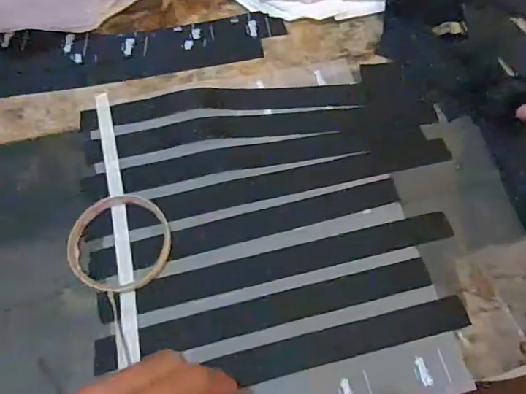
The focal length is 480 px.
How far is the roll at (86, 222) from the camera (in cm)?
40.9
